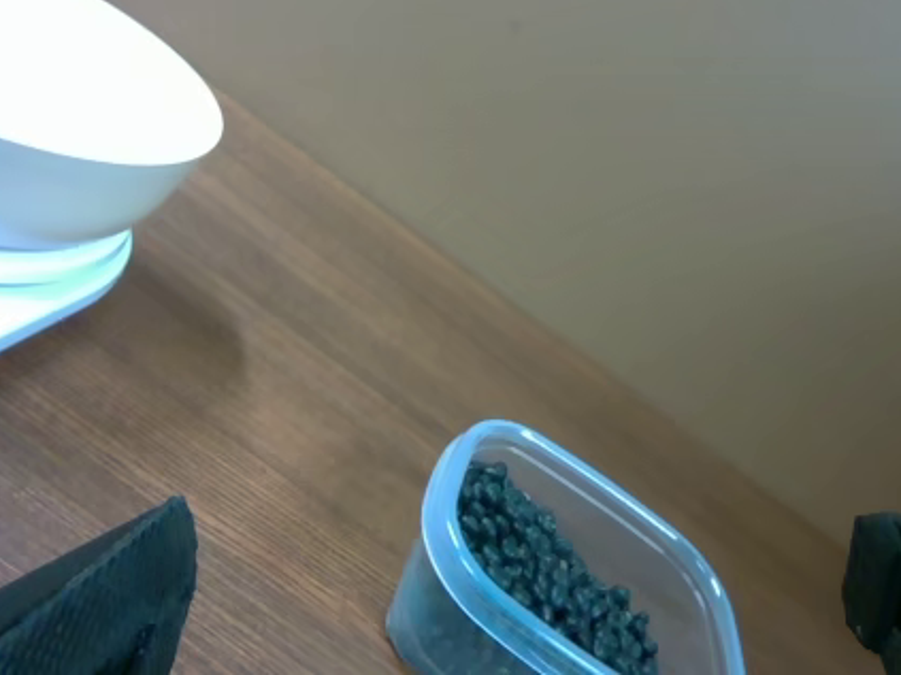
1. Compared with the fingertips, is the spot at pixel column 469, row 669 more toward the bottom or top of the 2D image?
Bottom
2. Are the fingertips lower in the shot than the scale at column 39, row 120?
Yes
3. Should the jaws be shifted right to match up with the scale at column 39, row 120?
No
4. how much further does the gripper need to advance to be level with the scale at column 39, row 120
About 26.8 centimeters
